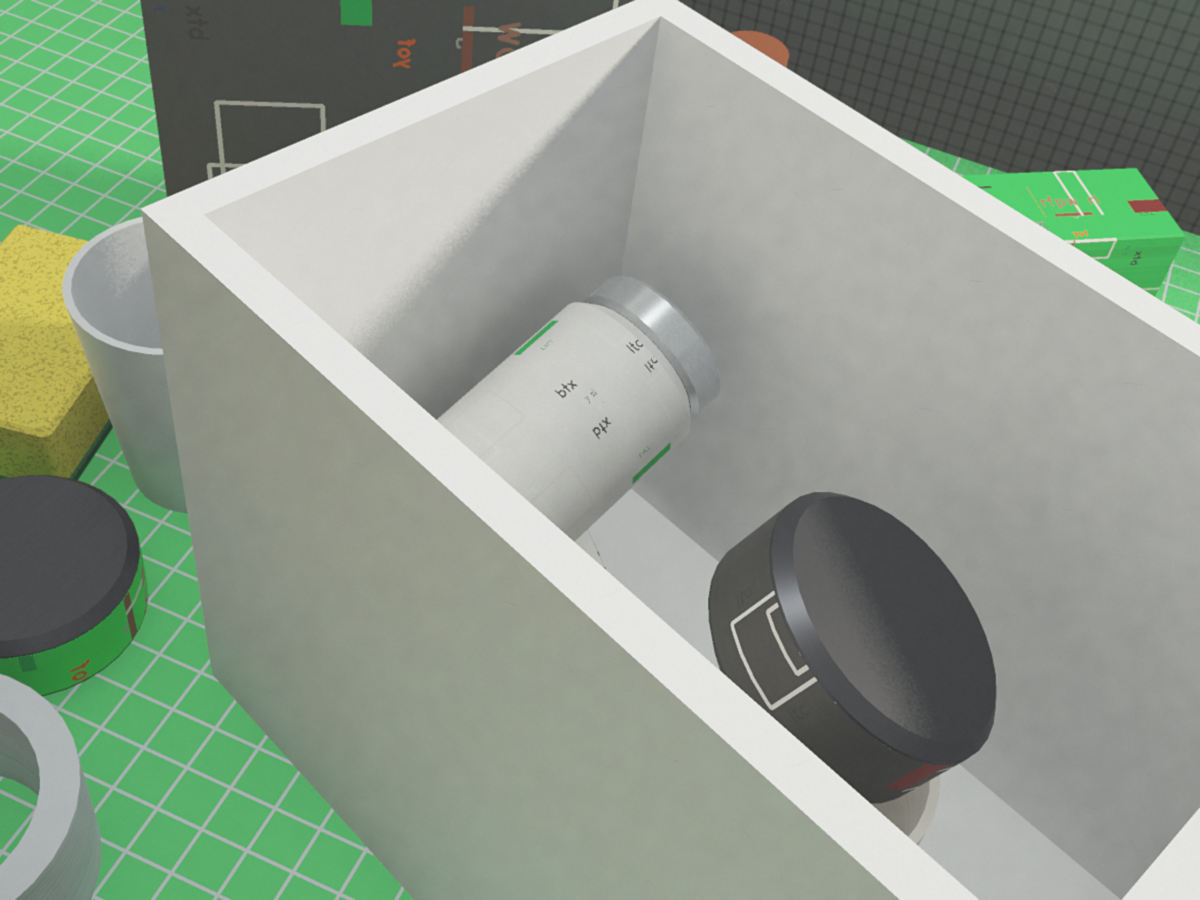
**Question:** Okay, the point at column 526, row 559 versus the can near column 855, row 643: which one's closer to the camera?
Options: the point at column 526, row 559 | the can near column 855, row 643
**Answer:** the point at column 526, row 559

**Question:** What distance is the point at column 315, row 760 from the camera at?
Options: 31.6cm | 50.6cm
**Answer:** 50.6cm

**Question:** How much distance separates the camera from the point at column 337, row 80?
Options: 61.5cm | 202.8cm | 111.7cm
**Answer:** 61.5cm

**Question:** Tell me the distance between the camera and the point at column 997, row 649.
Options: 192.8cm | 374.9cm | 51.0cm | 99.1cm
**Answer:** 51.0cm

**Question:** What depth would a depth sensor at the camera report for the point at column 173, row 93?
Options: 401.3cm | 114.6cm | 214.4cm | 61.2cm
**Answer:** 61.2cm

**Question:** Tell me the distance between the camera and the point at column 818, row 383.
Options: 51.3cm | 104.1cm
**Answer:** 51.3cm

